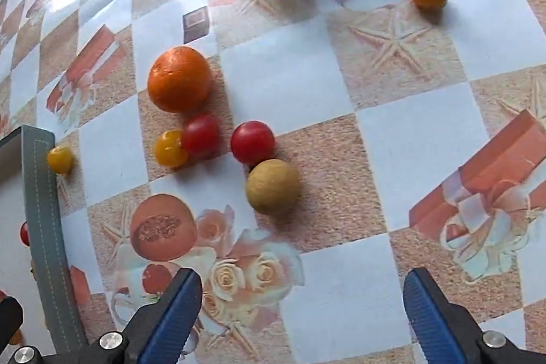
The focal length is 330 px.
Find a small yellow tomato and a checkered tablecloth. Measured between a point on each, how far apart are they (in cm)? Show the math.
Small yellow tomato: at (168, 147), depth ≈ 17.1 cm
Checkered tablecloth: at (417, 123), depth ≈ 15.9 cm
Gap in the image plane ≈ 13.3 cm
Depth gap = 17.1 - 15.9 = 1.2 cm
Straight-line distance = √(gap in the image plane² + depth gap²) = √(13.3² + 1.2²) = 13.4 cm
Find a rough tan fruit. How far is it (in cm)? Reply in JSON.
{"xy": [272, 185], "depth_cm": 15.1}
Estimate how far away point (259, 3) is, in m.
0.181
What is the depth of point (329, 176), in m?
0.168
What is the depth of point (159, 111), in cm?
19.3
